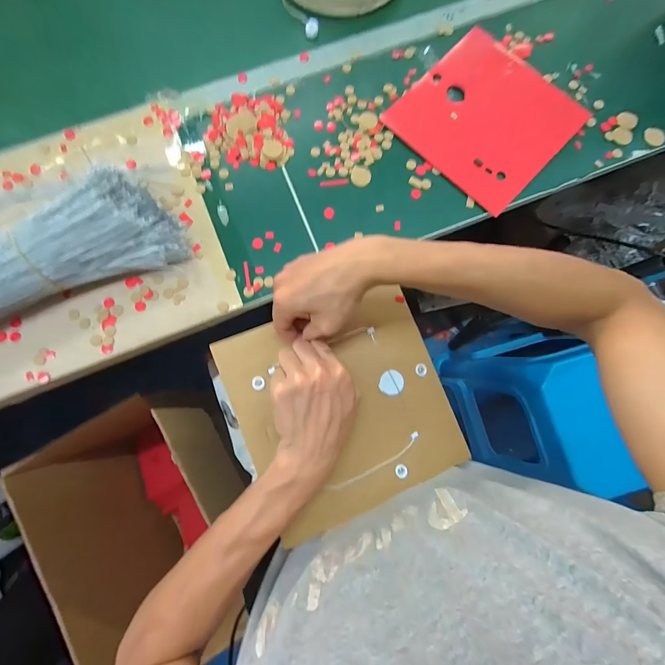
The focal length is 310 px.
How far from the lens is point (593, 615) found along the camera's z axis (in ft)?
0.46

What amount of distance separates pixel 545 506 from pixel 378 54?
0.61m

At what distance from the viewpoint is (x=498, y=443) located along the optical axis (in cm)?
115.2

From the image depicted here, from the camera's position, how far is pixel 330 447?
0.28 m

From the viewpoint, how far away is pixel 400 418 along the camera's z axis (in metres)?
0.34

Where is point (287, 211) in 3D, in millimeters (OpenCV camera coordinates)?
(-62, -169, 433)

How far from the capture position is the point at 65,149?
440 millimetres

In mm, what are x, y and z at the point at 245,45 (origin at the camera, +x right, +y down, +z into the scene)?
(-200, -661, 716)

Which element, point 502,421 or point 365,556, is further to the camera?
point 502,421

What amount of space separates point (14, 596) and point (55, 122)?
94.5 cm

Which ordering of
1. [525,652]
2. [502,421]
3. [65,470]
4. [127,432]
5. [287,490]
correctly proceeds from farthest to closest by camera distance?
1. [502,421]
2. [127,432]
3. [65,470]
4. [287,490]
5. [525,652]

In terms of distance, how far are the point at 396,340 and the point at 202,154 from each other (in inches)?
14.89

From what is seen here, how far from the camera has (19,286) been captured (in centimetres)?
36.1

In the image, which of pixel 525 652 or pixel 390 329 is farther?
pixel 390 329

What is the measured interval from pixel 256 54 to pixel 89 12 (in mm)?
323

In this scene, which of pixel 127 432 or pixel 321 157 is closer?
pixel 321 157

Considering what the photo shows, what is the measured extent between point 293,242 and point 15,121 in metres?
0.52

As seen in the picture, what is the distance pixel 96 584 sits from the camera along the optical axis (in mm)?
825

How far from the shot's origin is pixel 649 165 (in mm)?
818

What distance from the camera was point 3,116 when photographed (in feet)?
1.64

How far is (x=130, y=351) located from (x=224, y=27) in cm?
74.8

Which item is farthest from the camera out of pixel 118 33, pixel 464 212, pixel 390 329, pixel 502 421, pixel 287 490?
pixel 502 421

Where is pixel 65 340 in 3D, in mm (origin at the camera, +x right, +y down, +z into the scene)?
(-341, 11, 398)
